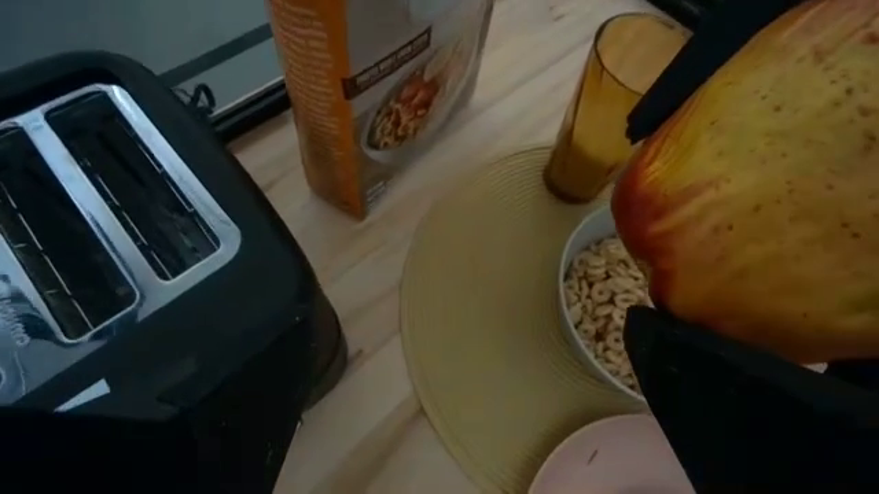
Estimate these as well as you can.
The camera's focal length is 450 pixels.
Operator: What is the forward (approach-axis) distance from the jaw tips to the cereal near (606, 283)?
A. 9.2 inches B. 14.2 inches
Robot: A.
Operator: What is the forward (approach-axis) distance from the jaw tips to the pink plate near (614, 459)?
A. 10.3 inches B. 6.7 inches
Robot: B.
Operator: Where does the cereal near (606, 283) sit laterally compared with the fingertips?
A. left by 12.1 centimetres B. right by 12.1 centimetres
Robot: B.
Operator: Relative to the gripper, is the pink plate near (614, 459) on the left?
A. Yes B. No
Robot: B.
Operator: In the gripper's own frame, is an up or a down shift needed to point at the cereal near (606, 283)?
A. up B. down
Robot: B.
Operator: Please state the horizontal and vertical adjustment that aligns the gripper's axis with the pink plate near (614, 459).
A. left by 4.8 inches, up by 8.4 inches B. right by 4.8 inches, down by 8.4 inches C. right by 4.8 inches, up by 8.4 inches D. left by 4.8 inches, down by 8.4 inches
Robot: B.
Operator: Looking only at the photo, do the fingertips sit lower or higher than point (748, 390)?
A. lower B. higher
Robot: B.
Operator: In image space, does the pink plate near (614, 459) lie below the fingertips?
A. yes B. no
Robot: A.
